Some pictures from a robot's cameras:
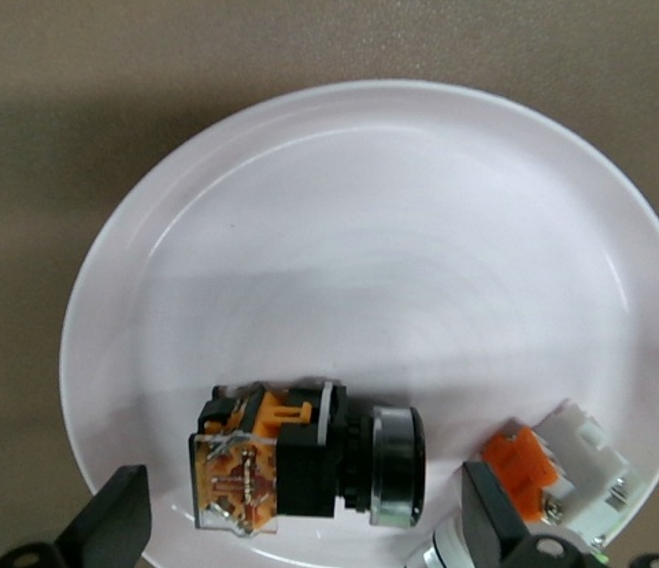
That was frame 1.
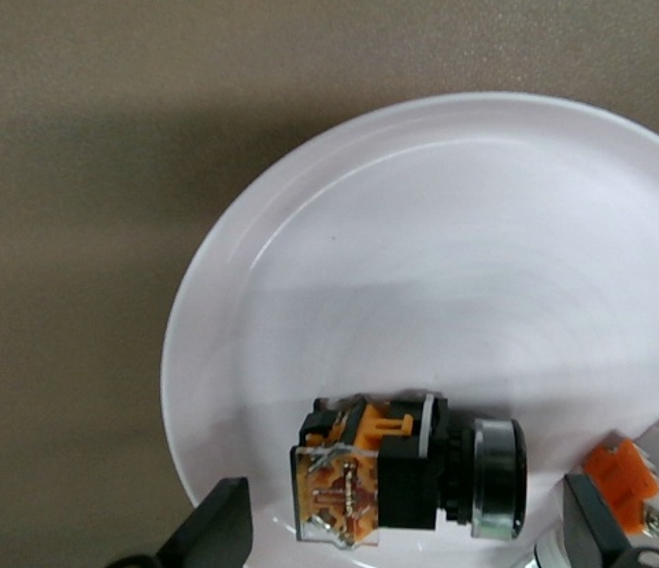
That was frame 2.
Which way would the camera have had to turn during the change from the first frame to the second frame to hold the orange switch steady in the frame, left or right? right
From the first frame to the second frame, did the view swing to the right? no
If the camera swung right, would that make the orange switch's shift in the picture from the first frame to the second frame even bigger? no
